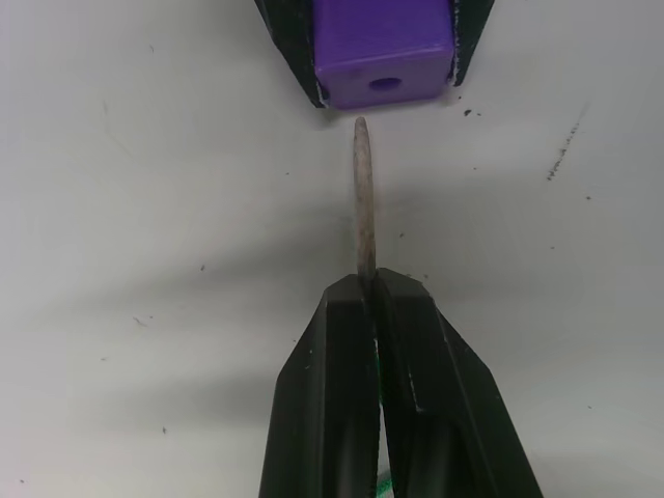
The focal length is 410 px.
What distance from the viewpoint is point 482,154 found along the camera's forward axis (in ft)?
0.353

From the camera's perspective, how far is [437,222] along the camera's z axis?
0.109m

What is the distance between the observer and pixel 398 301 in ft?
0.248

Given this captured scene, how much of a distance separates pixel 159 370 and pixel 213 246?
0.144 ft

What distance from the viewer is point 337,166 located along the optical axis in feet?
0.374

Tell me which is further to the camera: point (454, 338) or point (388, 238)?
point (388, 238)

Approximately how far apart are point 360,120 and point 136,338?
9.8 cm

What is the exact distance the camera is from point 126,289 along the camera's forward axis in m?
0.132

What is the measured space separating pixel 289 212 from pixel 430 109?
4.8 centimetres

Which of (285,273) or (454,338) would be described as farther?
(285,273)

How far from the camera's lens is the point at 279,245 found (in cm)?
11.7

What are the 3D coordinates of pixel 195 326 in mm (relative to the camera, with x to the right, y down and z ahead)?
(-42, 24, 123)

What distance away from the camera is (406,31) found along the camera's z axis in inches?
3.34

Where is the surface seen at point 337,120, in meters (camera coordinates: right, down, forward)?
(0.002, -0.035, 0.114)

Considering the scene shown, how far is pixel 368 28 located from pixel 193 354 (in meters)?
0.101

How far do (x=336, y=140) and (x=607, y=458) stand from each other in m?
0.108

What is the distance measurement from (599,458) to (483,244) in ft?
0.200

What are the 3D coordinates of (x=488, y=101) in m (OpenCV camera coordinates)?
(0.041, -0.039, 0.107)

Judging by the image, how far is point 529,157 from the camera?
0.105 m

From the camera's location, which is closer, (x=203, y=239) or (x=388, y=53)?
(x=388, y=53)

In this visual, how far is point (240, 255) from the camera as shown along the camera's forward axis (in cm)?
12.0
